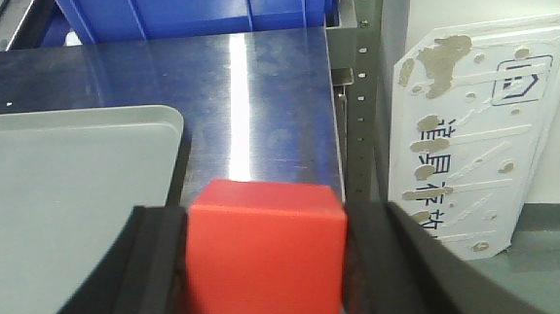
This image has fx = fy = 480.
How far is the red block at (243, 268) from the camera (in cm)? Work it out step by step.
Physical size ≈ 3.3 cm
Edge pixels: (185, 266), (342, 274)
Size in pixels = √((342 − 185)² + (274 − 266)²) = 157 px
Depth = focal length × physical size / size in pixels = 480 × 3.3 / 157 = 10.1 cm
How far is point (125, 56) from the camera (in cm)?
56.9
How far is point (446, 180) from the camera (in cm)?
102.9
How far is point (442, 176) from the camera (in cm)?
102.0
